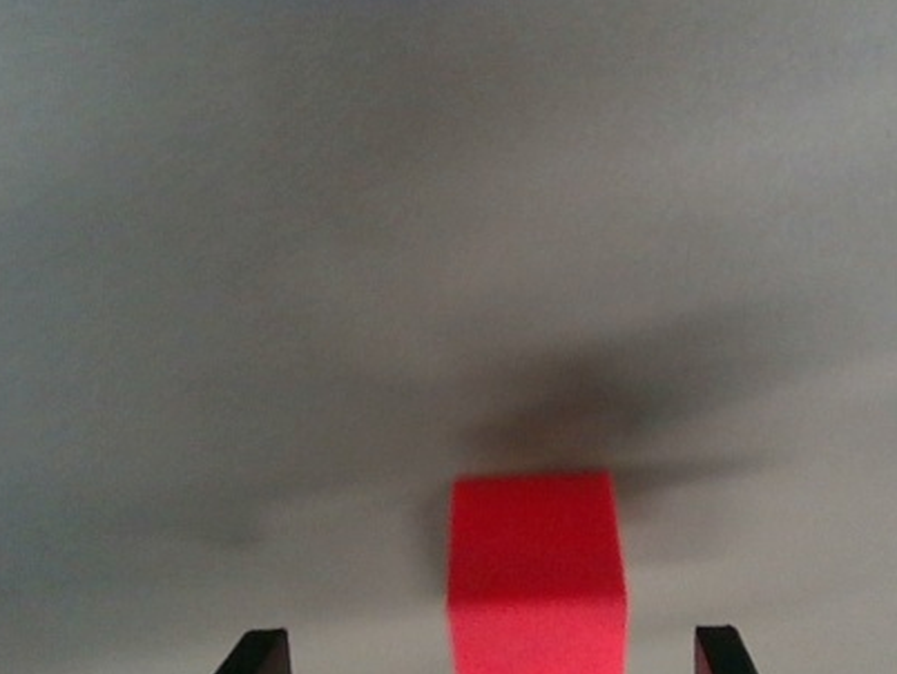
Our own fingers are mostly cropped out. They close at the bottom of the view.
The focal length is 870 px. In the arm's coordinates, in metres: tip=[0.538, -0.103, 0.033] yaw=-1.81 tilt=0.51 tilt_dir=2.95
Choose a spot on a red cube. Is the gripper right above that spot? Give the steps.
Red cube: pixel (536, 585)
Going straight down, the gripper lands at: (493, 646)
Gap right in the image ≈ 0.009 m
Gap up in the image ≈ 0.010 m
Image right, in the arm's axes = (cos(yaw), sin(yaw)) = (cos(-1.81), sin(-1.81)) = (-0.237, -0.972)
Image up, in the arm's axes = (-sin(yaw), cos(yaw)) = (0.972, -0.237)
Move = gap right × image right + gap up × image up = 0.009 × (-0.237, -0.972) + 0.010 × (0.972, -0.237) = (0.008, -0.011) m
Goal = tip + move = (0.538, -0.103) + (0.008, -0.011) = (0.546, -0.114) m
Distance to move = √(0.008² + (-0.011)²) = 0.014 m
Lined up (within 0.02 m)? 0.014 < 0.02, so yes
